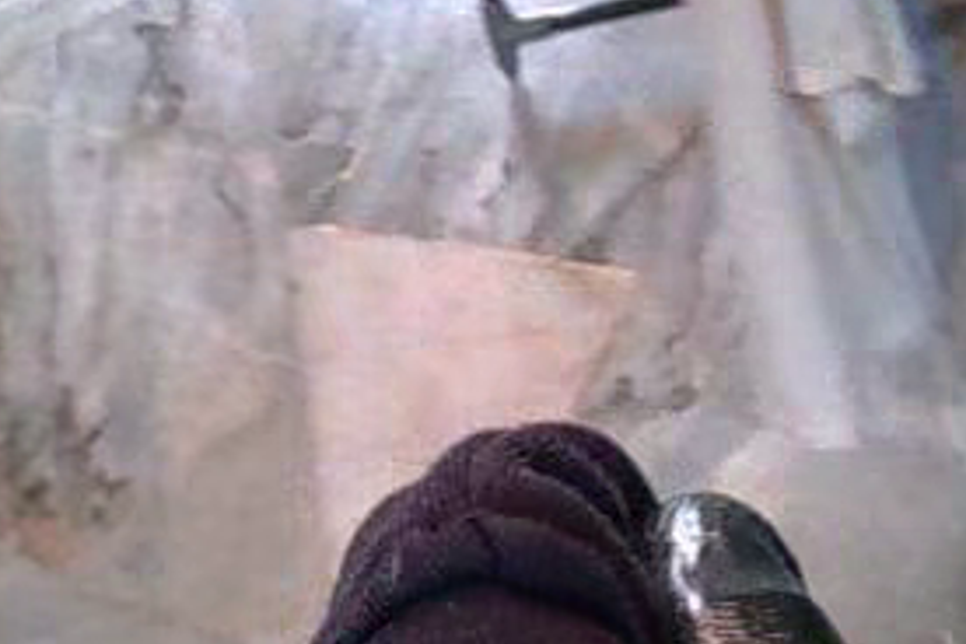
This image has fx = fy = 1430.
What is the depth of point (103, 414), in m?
1.22
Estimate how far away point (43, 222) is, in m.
1.40
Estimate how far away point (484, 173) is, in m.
1.25
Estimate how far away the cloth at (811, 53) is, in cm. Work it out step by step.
Physical size ~ 8.5 cm
Endpoints: (709, 66), (910, 41)
Size in pixels = sqrt((910 - 709)**2 + (66 - 41)**2) = 203 px
Depth = focal length * physical size / size in pixels = 1430 * 8.5 / 203 = 59.9 cm
